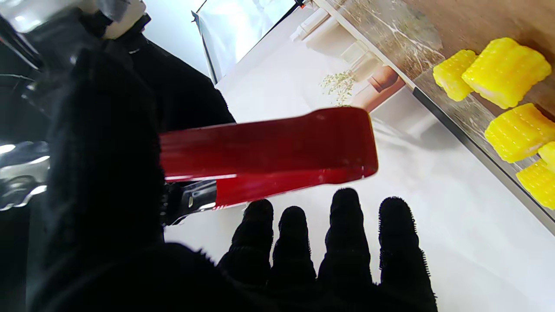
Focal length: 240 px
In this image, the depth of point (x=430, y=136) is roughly 590mm.
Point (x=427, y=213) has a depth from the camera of 541mm.
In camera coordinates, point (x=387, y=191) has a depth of 605mm.
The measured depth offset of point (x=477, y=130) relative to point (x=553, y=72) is 237mm.
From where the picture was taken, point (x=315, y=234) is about 669mm away.
